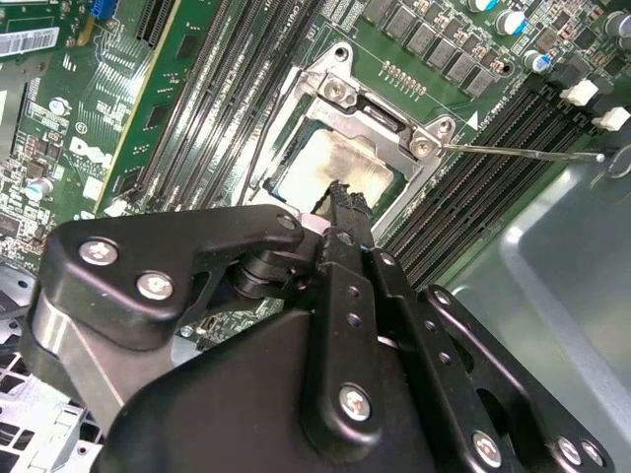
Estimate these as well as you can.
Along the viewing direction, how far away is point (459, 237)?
0.204 meters
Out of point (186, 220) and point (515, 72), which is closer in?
point (186, 220)
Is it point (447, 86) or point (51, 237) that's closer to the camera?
point (51, 237)
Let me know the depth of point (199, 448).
0.051 meters
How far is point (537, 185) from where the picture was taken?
0.189 meters
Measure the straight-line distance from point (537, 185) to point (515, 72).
0.058 meters
